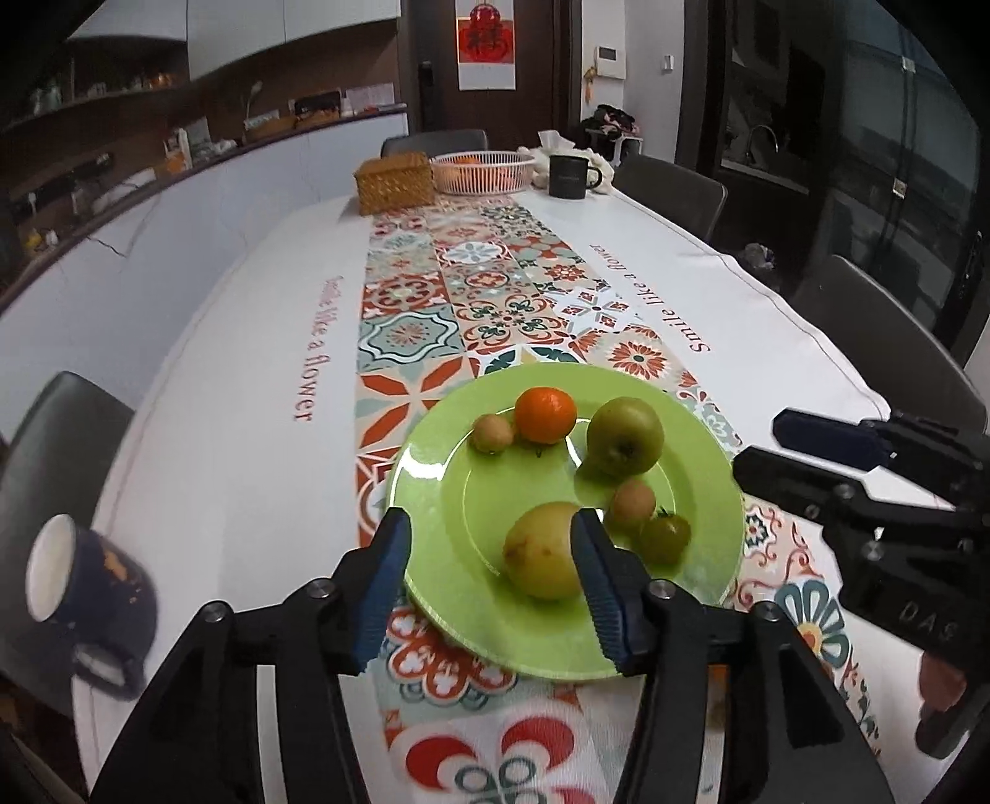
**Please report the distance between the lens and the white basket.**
27.1 inches

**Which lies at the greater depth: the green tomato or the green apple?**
the green apple

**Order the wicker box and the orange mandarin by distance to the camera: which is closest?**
the orange mandarin

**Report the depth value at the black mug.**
27.0 inches

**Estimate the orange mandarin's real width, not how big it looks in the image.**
1.6 inches

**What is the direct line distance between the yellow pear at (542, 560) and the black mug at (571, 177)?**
31.6 inches

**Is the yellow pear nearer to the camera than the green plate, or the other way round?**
the yellow pear

